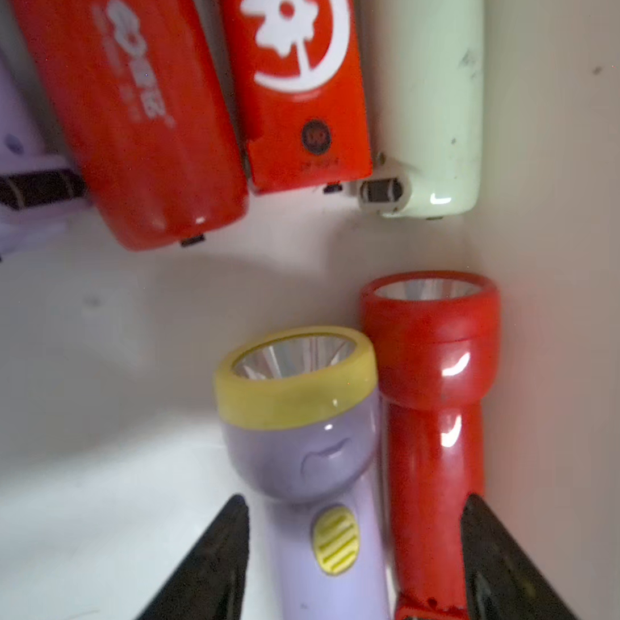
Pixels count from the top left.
If the image were flipped only top to bottom, which side of the red flashlight located at 434,373 would the lilac flashlight located at 312,463 be on, left or right? -> left
Trading the positions of the lilac flashlight located at 312,463 and the red flashlight located at 434,373, which of them, the lilac flashlight located at 312,463 or the red flashlight located at 434,373, moves to the right? -> the lilac flashlight
